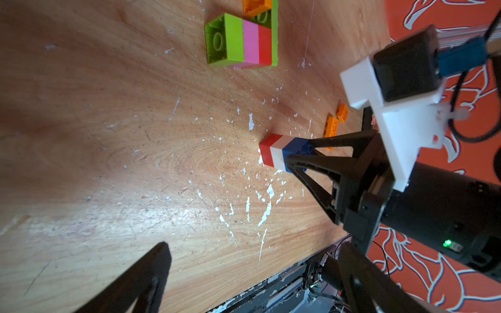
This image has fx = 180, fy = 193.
What is the forward (approach-axis) distance from the jaw tips to the small orange lego brick at (341, 113) in millimeters? -> About 328 mm
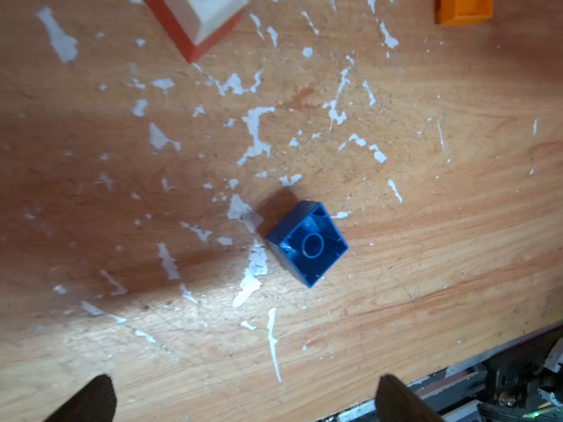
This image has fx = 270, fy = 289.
What is the forward (approach-axis) distance from the jaw tips to the small blue brick at (308, 244) in millimeters? -> About 69 mm
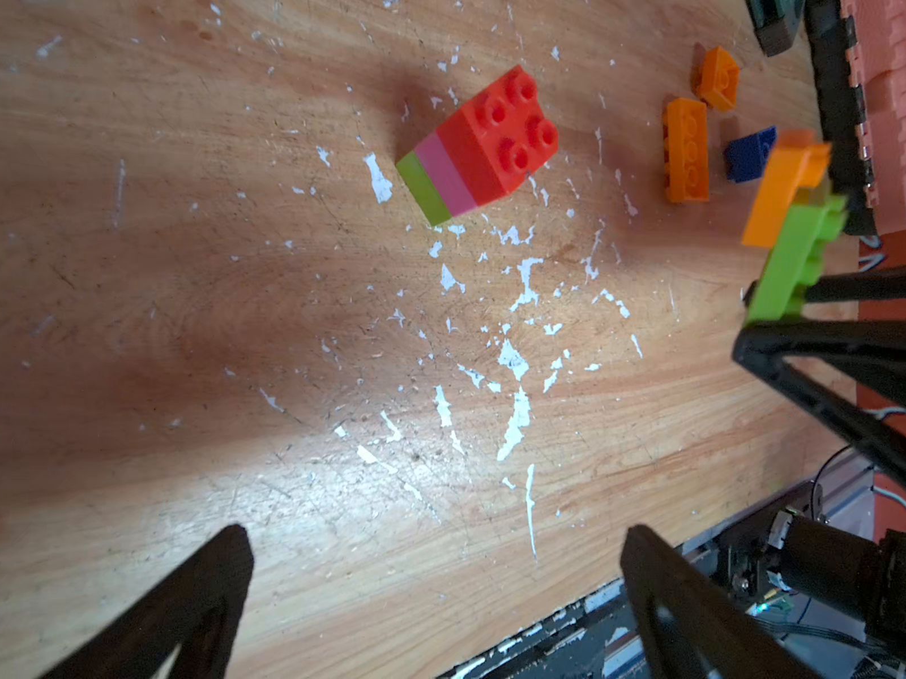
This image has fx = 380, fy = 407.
What is the forward (approach-axis) distance from the jaw tips to the lime green lego brick at (411, 171) in millimeters? -> About 116 mm
